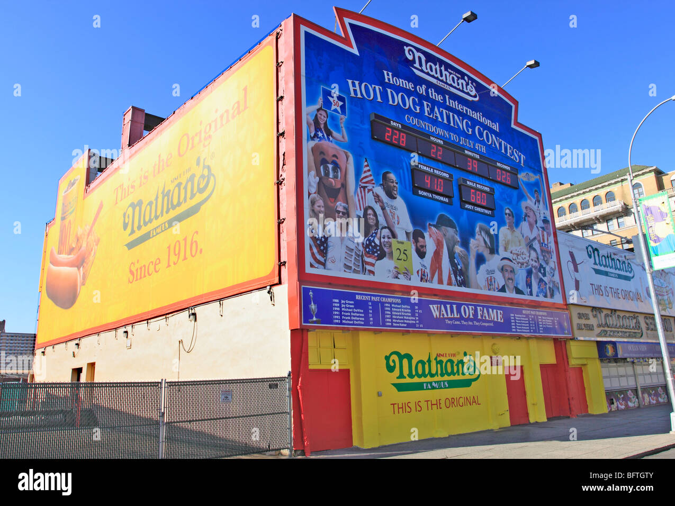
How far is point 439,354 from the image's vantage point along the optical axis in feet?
60.1

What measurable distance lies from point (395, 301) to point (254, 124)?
8340 mm

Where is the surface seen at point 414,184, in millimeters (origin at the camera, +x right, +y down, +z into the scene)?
(3007, -2687, 18980)

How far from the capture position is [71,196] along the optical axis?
111ft

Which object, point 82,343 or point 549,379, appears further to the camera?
point 82,343

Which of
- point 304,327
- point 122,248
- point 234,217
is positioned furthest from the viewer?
point 122,248

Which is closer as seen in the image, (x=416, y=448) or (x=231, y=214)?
(x=416, y=448)

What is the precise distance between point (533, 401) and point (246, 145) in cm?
1673

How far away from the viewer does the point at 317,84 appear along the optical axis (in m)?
16.9

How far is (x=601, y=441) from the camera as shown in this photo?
48.1 ft

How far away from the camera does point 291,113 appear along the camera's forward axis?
15963 mm

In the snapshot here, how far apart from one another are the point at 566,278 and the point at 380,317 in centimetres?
1532

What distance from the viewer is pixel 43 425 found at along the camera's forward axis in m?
10.3

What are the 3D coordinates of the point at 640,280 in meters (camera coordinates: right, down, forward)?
(20.93, 1.92, 33.49)

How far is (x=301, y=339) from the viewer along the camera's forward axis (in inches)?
560

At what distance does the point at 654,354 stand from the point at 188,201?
30938mm

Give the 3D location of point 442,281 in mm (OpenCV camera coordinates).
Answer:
(4073, 1100, 18828)

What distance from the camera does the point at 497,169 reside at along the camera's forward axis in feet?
78.0

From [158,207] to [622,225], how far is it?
207 ft

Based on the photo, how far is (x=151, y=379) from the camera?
839 inches

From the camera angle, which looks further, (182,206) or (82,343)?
(82,343)

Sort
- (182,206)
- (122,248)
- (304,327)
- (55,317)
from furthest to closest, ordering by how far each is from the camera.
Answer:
(55,317) > (122,248) > (182,206) > (304,327)

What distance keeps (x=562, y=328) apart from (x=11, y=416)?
23.3 meters
